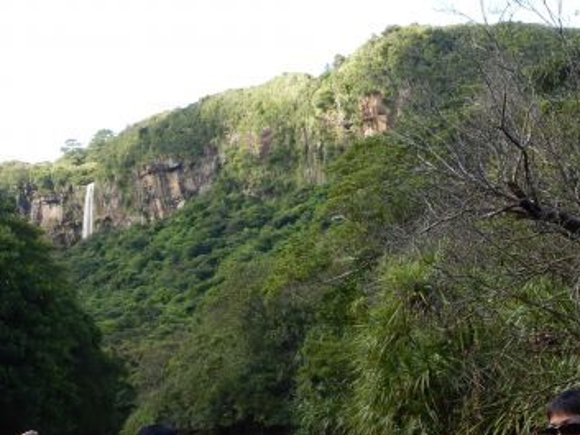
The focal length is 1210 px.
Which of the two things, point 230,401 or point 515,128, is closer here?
point 515,128

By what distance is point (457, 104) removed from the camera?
17.8 m

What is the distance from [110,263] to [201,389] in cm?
3168

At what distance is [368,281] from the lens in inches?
948

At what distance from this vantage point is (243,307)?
1320 inches

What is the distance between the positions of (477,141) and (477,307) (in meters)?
5.06

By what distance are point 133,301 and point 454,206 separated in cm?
4564

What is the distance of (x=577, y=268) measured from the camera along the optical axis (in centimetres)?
1078

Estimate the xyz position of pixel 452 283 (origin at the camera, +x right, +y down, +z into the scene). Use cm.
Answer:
(197, 80, 1460)

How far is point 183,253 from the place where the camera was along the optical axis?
59.5 m

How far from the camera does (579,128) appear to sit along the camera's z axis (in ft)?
40.0

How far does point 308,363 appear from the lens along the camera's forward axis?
92.9 ft

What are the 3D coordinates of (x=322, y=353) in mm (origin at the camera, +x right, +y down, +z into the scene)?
(716, 2971, 26347)

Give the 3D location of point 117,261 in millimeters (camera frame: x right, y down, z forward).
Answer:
(-9112, 2372, 64995)

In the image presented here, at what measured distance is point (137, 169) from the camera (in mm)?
77709

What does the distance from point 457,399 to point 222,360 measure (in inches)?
701

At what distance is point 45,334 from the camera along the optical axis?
2594 centimetres

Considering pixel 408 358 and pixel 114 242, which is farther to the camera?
pixel 114 242

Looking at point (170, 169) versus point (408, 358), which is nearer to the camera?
point (408, 358)

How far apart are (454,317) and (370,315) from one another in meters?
2.90

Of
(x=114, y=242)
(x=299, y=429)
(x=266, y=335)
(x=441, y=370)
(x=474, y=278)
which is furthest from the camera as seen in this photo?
(x=114, y=242)

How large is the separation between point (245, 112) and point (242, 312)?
4408 centimetres

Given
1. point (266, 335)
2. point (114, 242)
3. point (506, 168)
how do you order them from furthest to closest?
point (114, 242), point (266, 335), point (506, 168)
